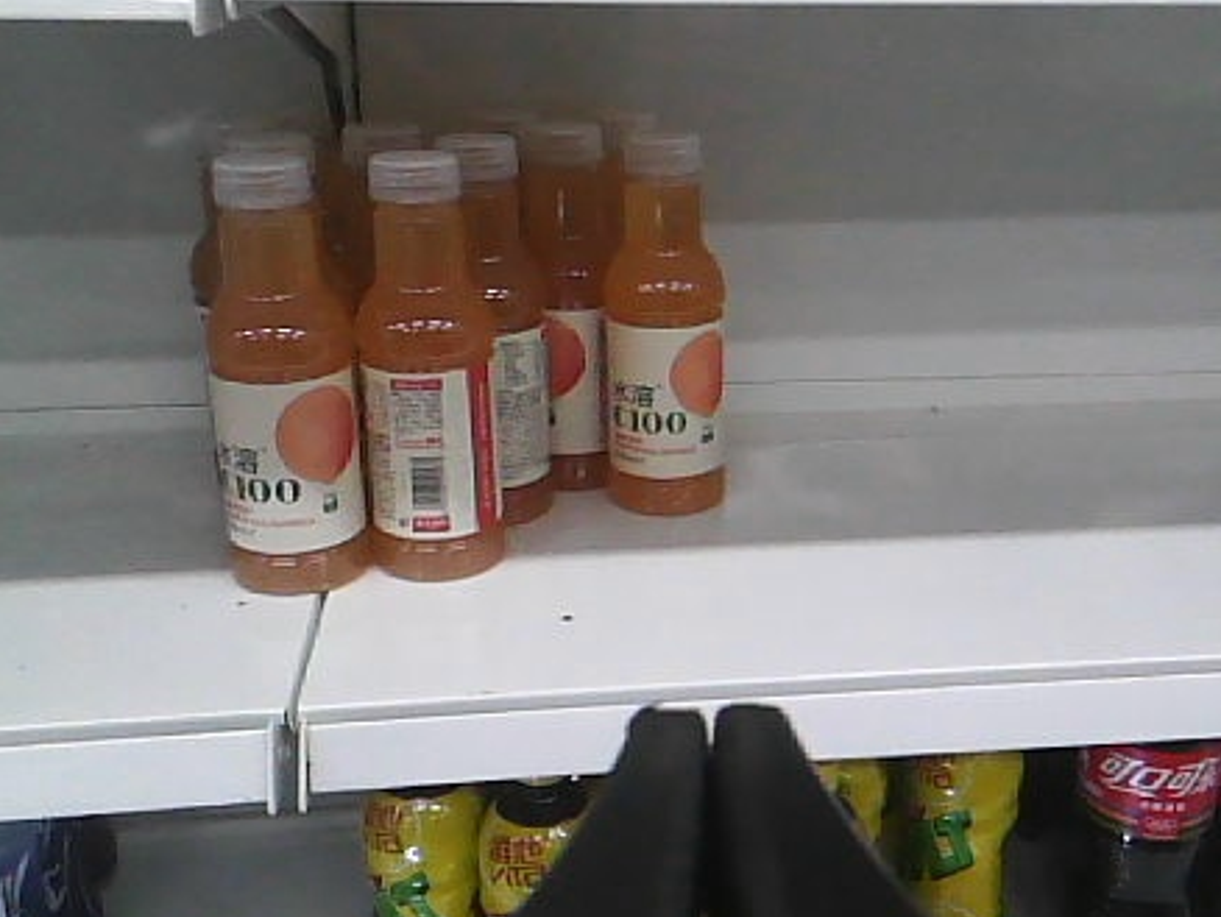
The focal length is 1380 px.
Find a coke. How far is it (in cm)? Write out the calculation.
Location: (1144, 792)
Edge pixels: (1082, 858), (1190, 861)
Apparent span = sqrt((1190 - 1082)**2 + (861 - 858)**2) = 108 px
True span ~ 6.0 cm
Distance from the camera = focal length * true span / apparent span = 1380 * 6.0 / 108 = 76.7 cm
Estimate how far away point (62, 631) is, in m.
0.611
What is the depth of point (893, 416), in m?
0.890
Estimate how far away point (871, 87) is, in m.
0.833
